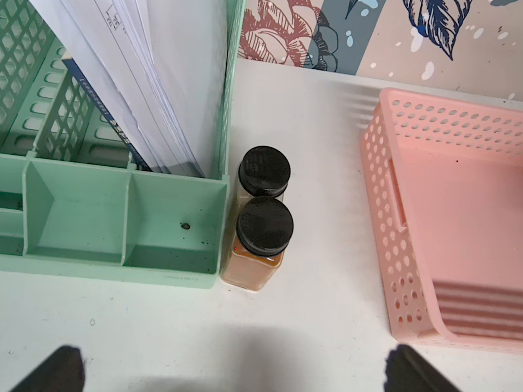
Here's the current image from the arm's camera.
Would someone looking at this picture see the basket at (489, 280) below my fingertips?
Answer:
No.
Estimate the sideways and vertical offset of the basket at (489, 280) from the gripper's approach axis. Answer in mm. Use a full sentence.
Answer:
The in-plane displacement from the gripper axis to the basket at (489, 280) amounts to 284 millimetres right and 179 millimetres down.
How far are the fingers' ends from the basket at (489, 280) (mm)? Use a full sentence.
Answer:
The gap between the jaw tips and the basket at (489, 280) is about 397 millimetres.
